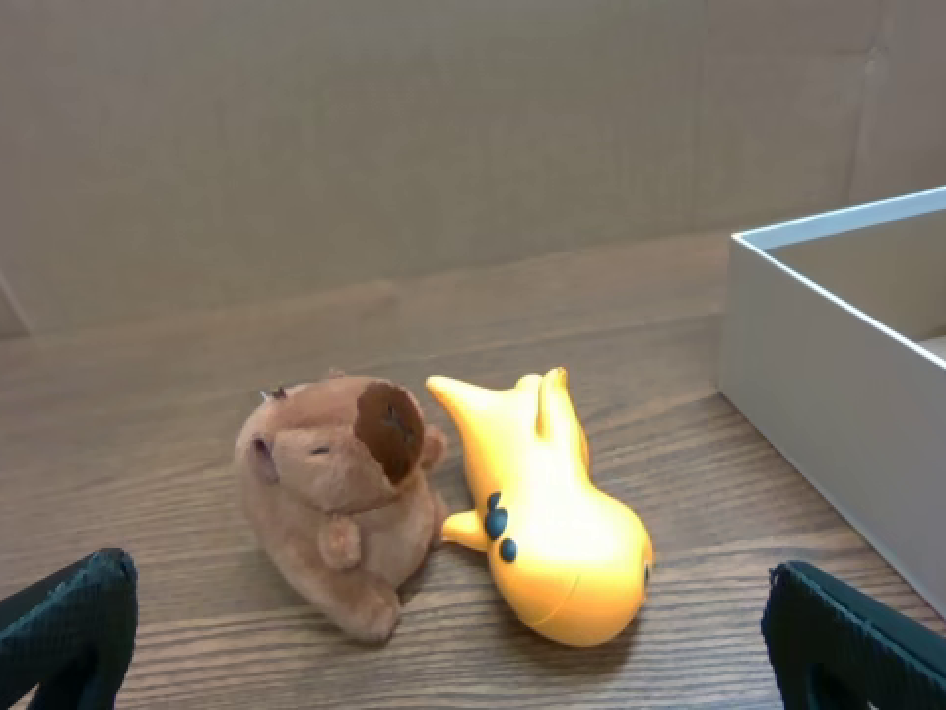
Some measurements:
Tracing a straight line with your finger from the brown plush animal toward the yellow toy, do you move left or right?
right
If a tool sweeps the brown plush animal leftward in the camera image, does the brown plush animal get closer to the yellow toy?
no
